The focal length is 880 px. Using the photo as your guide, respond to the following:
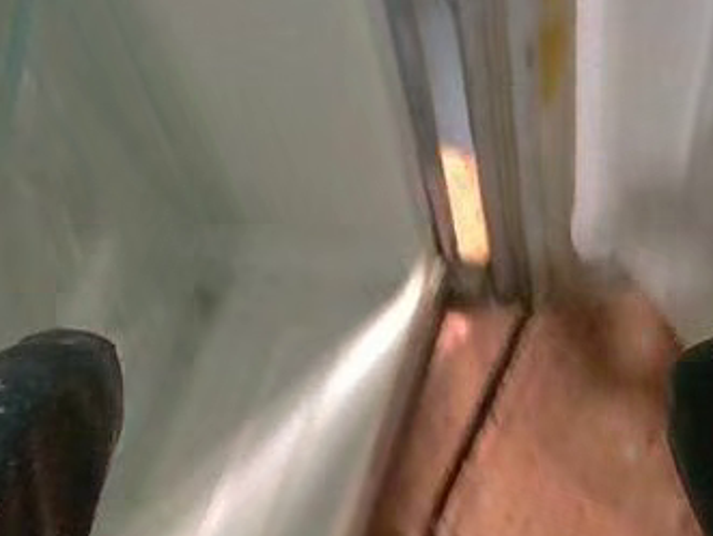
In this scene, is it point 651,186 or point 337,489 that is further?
point 337,489

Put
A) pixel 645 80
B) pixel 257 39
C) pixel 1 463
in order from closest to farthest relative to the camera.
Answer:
pixel 1 463
pixel 645 80
pixel 257 39

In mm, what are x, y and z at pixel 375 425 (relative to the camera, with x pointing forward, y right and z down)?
(344, 8, 63)

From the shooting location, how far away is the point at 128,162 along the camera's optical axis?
32.4cm

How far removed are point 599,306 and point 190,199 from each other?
20.0cm

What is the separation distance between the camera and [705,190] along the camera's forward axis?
0.23 m

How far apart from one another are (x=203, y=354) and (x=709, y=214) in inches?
8.71

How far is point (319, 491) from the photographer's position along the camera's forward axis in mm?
331

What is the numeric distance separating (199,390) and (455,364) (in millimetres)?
124

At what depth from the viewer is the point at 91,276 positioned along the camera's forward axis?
0.32 m

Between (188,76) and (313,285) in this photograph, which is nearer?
(188,76)

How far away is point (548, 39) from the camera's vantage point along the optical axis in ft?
0.81

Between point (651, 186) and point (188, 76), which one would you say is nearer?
point (651, 186)

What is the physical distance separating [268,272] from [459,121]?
12.6 centimetres

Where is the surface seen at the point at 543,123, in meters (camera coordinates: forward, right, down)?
(0.279, 0.059, -0.045)

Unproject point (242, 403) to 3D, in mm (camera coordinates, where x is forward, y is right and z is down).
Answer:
(358, -48, 57)

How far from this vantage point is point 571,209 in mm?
318

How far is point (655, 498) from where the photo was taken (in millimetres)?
364

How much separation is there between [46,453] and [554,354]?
0.36 m

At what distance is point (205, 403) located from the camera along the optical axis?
1.186ft

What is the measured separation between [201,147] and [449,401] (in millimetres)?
164

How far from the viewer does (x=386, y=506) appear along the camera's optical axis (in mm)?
381

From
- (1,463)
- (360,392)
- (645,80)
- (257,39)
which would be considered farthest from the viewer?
(360,392)
